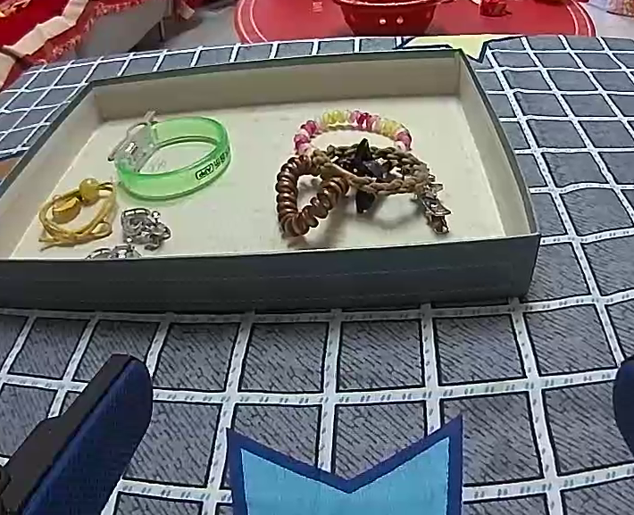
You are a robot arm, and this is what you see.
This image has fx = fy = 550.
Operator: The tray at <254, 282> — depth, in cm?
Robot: 22.9 cm
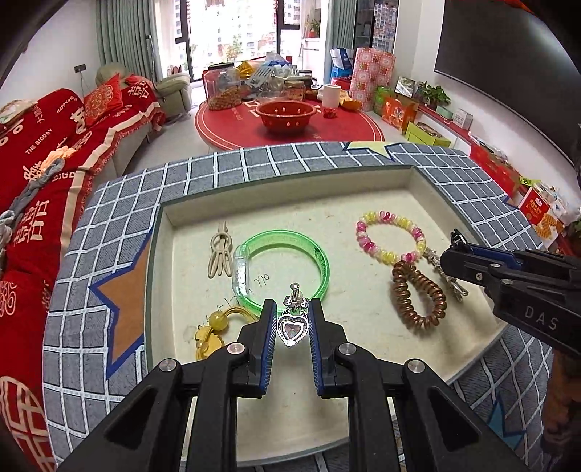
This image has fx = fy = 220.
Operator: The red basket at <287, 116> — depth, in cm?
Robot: 51.7 cm
